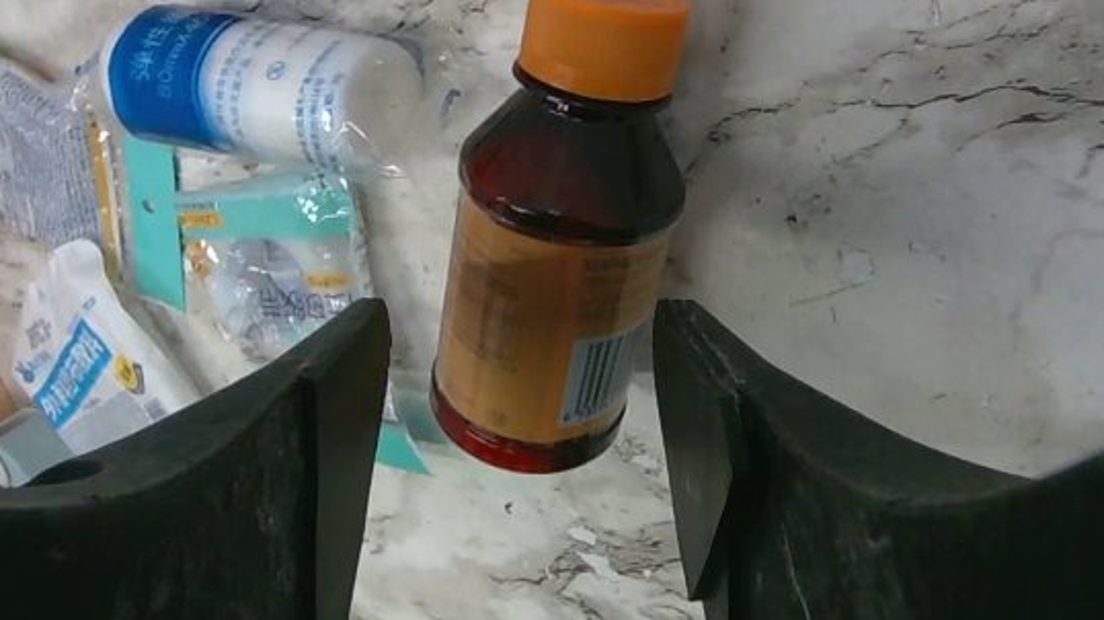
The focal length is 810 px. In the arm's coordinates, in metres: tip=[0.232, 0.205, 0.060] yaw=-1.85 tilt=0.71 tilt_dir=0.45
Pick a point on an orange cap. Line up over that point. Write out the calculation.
Orange cap: at (606, 31)
Spot straight below the gripper: (526, 310)
Gap right in the picture ≈ 0.011 m
Gap up in the picture ≈ 0.051 m
Picture right, in the arm's axes = (cos(yaw), sin(yaw)) = (cos(-1.85), sin(-1.85)) = (-0.276, -0.961)
Picture up, in the arm's axes = (-sin(yaw), cos(yaw)) = (0.961, -0.276)
Move = gap right × picture right + gap up × picture up = 0.011 × (-0.276, -0.961) + 0.051 × (0.961, -0.276) = (0.046, -0.025) m
Target = tip + move = (0.232, 0.205) + (0.046, -0.025) = (0.278, 0.180) m
Length of the move = √(0.046² + (-0.025)²) = 0.052 m
Lined up before the move (within 0.02 m)? 0.052 ≥ 0.02, so no
